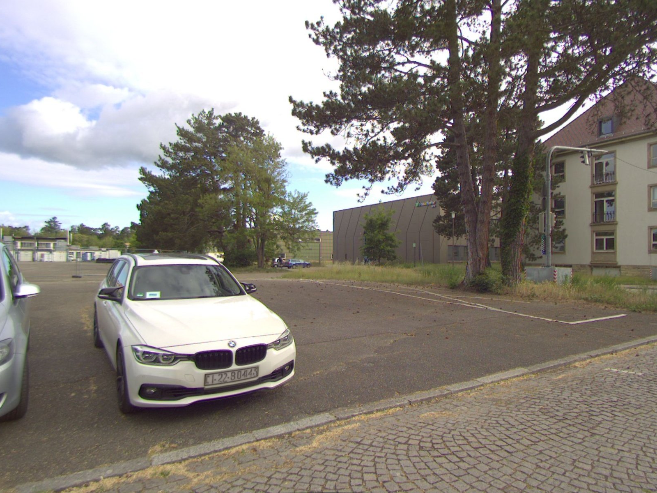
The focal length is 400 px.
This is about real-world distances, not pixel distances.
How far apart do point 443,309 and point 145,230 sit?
43.2 m

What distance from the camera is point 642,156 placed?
115 feet

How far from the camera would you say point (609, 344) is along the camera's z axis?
7.21 meters

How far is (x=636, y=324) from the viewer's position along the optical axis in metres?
9.06

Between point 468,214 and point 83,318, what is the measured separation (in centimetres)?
1375

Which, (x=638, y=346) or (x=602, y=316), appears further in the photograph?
(x=602, y=316)

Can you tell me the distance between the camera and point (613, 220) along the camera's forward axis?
36798 millimetres

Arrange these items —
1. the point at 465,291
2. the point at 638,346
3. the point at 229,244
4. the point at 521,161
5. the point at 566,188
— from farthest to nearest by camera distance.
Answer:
1. the point at 229,244
2. the point at 566,188
3. the point at 521,161
4. the point at 465,291
5. the point at 638,346

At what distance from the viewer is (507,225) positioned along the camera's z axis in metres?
16.2

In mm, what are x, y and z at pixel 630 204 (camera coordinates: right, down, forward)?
(26686, -3571, 35743)

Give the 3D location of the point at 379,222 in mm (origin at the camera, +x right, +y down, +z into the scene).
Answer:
(5912, -2631, 46670)

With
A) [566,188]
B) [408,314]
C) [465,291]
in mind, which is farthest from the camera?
[566,188]

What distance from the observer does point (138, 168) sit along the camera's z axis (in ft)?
149

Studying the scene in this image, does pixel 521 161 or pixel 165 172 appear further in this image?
pixel 165 172

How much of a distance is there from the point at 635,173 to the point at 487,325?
36.5 m

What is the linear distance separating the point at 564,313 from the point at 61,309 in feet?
40.4

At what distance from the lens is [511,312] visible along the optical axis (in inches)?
411

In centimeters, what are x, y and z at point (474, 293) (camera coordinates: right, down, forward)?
(522, 162, 1442)

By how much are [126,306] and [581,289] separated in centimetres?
1573

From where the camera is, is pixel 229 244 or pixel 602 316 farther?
pixel 229 244

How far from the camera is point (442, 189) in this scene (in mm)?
41153

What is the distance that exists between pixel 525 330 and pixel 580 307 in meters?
4.25

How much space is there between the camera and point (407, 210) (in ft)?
197
